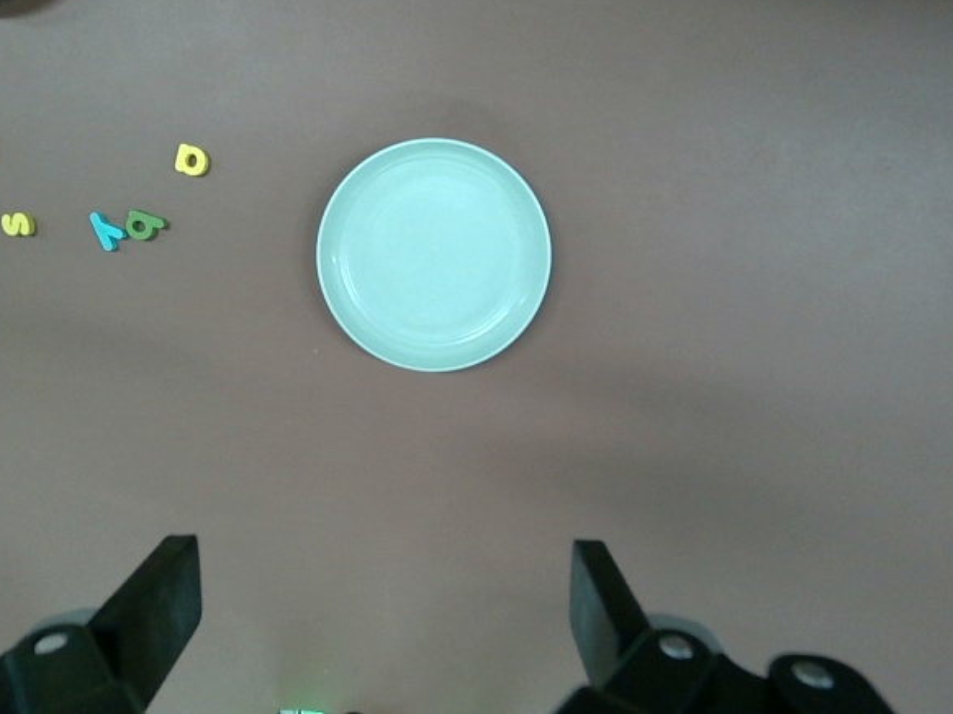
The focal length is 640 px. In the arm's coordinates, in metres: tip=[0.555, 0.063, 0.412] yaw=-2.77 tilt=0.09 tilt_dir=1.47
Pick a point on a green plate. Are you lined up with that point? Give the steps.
Green plate: pixel (436, 256)
Where the gripper would land: (433, 302)
Offset right in the image ≈ 0.002 m
Offset up in the image ≈ 0.041 m
Image right, in the arm's axes = (cos(yaw), sin(yaw)) = (cos(-2.77), sin(-2.77)) = (-0.932, -0.363)
Image up, in the arm's axes = (-sin(yaw), cos(yaw)) = (0.363, -0.932)
Move = offset right · image right + offset up · image up = 0.002 · (-0.932, -0.363) + 0.041 · (0.363, -0.932) = (0.013, -0.039) m
Goal = tip + move = (0.555, 0.063) + (0.013, -0.039) = (0.568, 0.024) m
Distance to move = √(0.013² + (-0.039)²) = 0.041 m
Lined up (within 0.02 m)? 0.041 ≥ 0.02, so no
